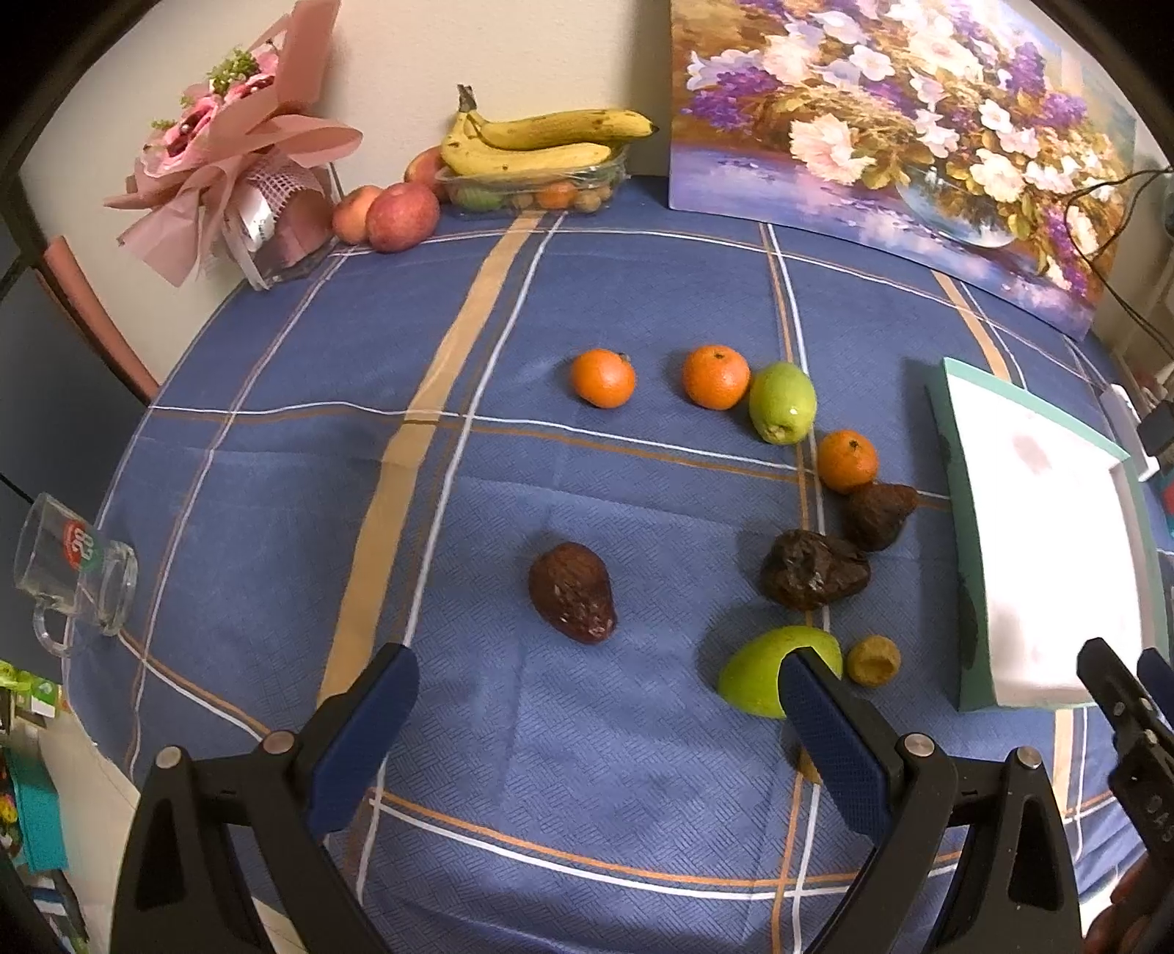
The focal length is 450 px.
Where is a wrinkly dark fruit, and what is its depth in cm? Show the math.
Location: (569, 577)
Opposite edges: (561, 544), (579, 641)
Size in the image = sqrt((579 - 561)^2 + (641 - 544)^2) = 99 px
Real size ≈ 4.1 cm
Distance from the camera = focal length * real size / size in the image = 450 * 4.1 / 99 = 18.6 cm
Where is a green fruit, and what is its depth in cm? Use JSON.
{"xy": [780, 392], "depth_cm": 21.2}
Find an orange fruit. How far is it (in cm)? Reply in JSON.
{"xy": [715, 376], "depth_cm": 22.6}
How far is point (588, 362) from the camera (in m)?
0.229
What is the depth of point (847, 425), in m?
0.237
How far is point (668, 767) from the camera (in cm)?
16.7
